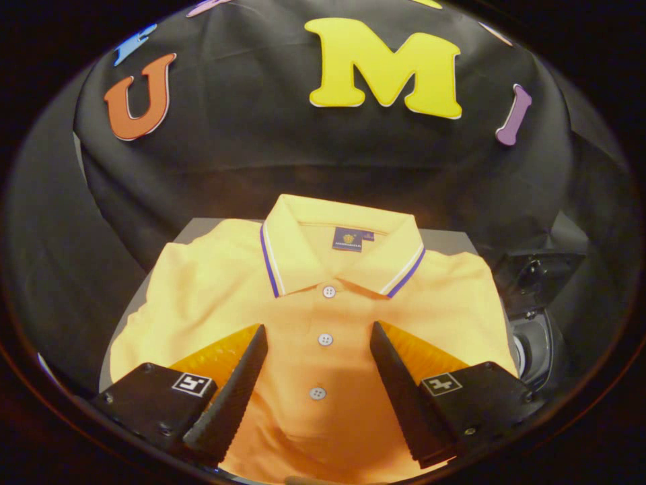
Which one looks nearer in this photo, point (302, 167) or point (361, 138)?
point (361, 138)

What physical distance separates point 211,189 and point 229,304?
0.510 meters

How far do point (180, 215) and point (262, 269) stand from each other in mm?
610

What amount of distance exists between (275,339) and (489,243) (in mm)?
975

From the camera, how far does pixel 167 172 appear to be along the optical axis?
47.8 centimetres

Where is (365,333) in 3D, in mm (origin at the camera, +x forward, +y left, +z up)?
(141, -30, -75)

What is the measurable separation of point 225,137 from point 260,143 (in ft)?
0.306

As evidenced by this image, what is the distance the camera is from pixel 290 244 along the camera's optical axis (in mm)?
202

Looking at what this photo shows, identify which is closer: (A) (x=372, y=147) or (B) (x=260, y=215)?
(A) (x=372, y=147)

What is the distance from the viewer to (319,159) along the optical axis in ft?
1.595

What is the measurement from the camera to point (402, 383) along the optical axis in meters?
0.076

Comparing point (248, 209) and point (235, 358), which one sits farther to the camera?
point (248, 209)

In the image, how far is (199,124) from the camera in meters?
0.385

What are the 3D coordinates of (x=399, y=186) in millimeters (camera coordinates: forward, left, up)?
(554, -210, 176)

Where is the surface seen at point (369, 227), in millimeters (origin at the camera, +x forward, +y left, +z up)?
(234, -51, 19)

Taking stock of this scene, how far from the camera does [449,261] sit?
0.200 metres

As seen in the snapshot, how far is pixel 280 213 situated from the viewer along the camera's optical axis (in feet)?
0.758

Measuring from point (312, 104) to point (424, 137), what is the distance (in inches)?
11.02

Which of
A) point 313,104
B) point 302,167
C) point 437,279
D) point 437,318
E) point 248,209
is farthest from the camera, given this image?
point 248,209

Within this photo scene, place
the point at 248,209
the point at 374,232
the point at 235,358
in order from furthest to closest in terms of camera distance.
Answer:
1. the point at 248,209
2. the point at 374,232
3. the point at 235,358

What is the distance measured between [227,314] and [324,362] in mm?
83

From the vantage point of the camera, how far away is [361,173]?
52.0 centimetres

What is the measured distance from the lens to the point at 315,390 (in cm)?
10.4
